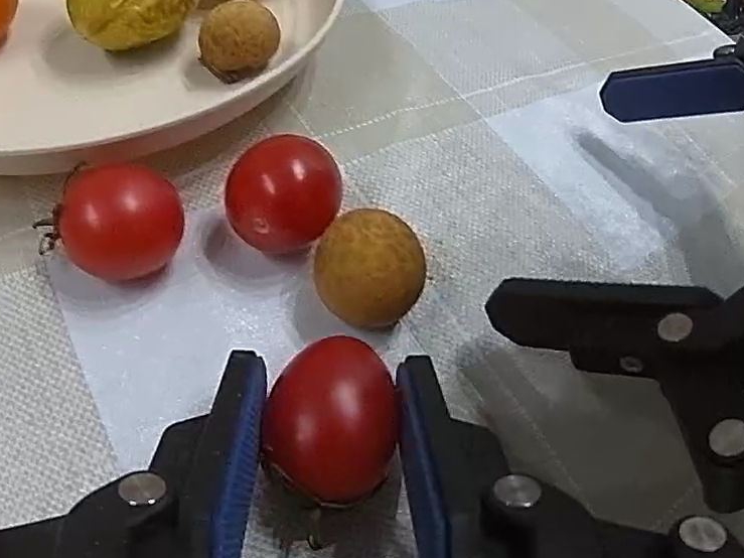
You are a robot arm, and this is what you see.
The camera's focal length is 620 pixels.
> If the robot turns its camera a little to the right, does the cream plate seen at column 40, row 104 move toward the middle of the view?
no
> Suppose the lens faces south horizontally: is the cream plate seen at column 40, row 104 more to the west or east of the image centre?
east
